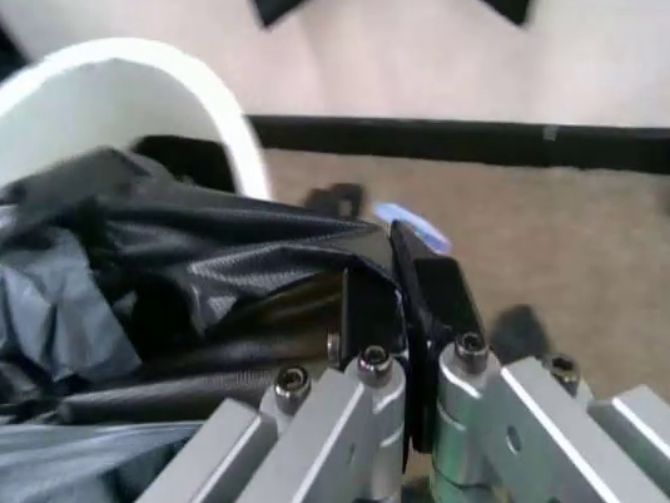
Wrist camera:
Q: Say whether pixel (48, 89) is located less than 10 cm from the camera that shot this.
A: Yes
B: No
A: B: No
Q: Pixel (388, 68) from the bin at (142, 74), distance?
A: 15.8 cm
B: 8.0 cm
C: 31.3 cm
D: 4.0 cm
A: C: 31.3 cm
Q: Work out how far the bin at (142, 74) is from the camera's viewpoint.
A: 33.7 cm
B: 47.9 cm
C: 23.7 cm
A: C: 23.7 cm
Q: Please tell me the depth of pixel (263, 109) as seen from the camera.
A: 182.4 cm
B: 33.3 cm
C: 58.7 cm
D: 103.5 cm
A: C: 58.7 cm
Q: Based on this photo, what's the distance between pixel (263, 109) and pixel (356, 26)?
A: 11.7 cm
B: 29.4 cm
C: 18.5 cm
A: C: 18.5 cm
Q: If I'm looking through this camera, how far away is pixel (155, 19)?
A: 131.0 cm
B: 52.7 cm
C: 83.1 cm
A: B: 52.7 cm
